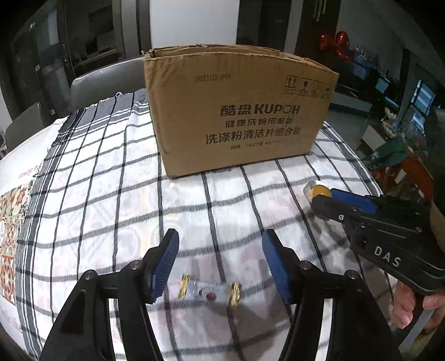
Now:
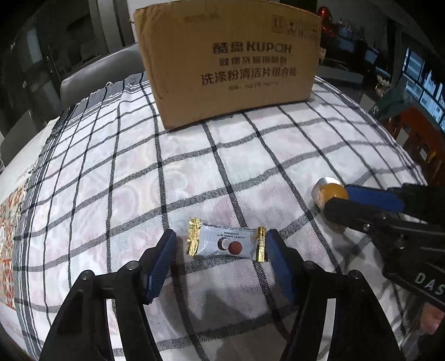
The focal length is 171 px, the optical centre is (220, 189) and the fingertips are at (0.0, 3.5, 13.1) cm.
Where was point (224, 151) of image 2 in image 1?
[217, 210]
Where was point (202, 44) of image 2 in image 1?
[210, 105]
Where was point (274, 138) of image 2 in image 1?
[265, 199]
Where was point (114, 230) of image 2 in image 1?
[120, 265]
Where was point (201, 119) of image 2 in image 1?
[201, 171]
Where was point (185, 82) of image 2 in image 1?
[190, 141]
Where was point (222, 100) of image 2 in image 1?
[223, 157]
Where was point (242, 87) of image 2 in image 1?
[243, 146]
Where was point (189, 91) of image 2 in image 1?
[193, 149]
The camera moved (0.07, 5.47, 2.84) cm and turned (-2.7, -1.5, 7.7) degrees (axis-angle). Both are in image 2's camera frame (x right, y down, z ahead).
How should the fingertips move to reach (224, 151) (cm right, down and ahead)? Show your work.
In image 1: (217, 210)
Lens distortion: small
Corrected for the turn = (217, 210) rotated by (2.7, 1.5, -7.7) degrees = (224, 202)
Parallax in y = 202 - 151 = 51 px
Pixels from centre = 202 - 189 = 13 px
Depth = (focal length * move down - pixels from centre * move ahead) / parallax = (171 * 5.47 - 13 * 2.84) / 51 = (935.37 - 36.92) / 51 = 898.45 / 51 = 17.6 cm
Right of the camera = (x - centre x) * depth / focal length = (224 - 220) * 17.6 / 171 = 0.4 cm
Down from the camera = (y - centre y) * depth / focal length = (151 - 189) * 17.6 / 171 = -3.9 cm
Offset = (right, down, depth) - fingertips = (0.4, -3.9, 17.6) - (0.0, 3.5, 13.1) = (0.4, -7.4, 4.5) cm
If I closed now, would that point be between the fingertips? no
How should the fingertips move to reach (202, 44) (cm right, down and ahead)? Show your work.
In image 1: (210, 105)
Lens distortion: too large to triangulate
Depth by eye: about 12.1 cm
Right of the camera: about -1.8 cm
Down from the camera: about -14.1 cm
Offset = (right, down, depth) - fingertips = (-1.8, -14.1, 12.1) - (0.0, 3.5, 13.1) = (-1.8, -17.6, -1.0) cm
If I closed now, would that point be between the fingertips? no
